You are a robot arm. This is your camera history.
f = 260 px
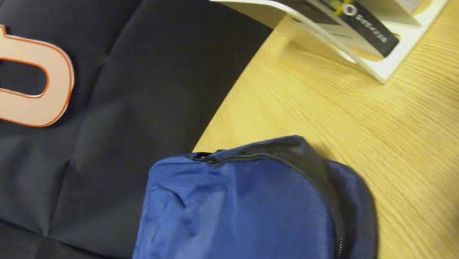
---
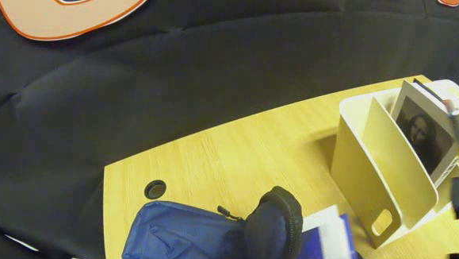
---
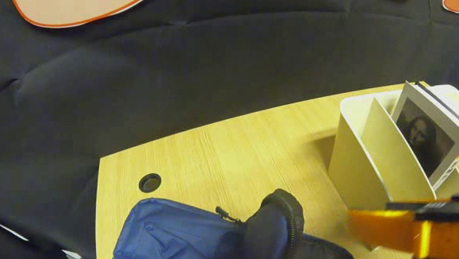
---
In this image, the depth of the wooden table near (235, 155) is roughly 0.606 metres.
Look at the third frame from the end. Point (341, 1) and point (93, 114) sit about 0.652 metres from each other.
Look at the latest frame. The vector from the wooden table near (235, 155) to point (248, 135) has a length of 0.078 metres.
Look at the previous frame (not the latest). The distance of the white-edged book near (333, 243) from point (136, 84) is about 0.487 metres.
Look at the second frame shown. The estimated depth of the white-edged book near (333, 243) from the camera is 0.194 metres.
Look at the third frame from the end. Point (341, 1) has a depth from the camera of 0.197 metres.
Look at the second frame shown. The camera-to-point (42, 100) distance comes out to 0.433 metres.
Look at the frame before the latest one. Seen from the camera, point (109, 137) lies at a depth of 0.591 metres.
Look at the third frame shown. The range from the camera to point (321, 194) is 0.490 metres.
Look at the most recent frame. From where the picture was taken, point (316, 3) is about 0.453 metres away.
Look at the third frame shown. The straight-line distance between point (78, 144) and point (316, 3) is 0.667 metres.
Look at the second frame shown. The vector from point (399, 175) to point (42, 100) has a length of 0.737 metres.
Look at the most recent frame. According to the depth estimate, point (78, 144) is 0.576 metres from the camera.
